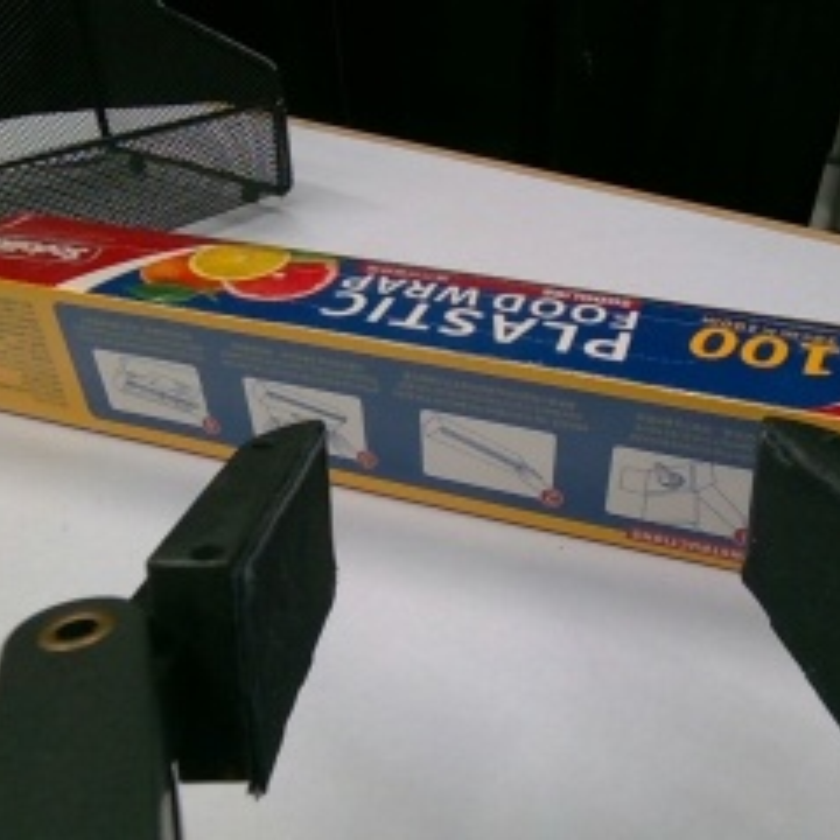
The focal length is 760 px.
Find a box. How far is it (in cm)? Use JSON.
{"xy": [509, 376], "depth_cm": 19.3}
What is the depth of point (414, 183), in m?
0.486
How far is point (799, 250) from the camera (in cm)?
40.5
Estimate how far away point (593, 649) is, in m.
0.190
